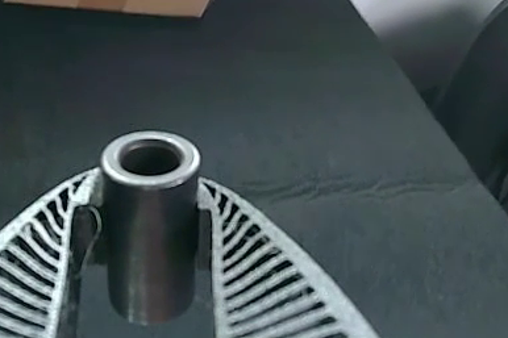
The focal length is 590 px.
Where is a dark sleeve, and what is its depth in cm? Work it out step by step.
Location: (149, 228)
Opposite edges: (103, 227), (198, 227)
Size in pixels = 198 − 103 = 95 px
True size ≈ 2.0 cm
Depth = focal length × true size / size in pixels = 590 × 2.0 / 95 = 12.4 cm
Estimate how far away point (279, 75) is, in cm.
54.6
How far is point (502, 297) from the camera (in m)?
0.46
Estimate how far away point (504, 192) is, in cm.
85.5
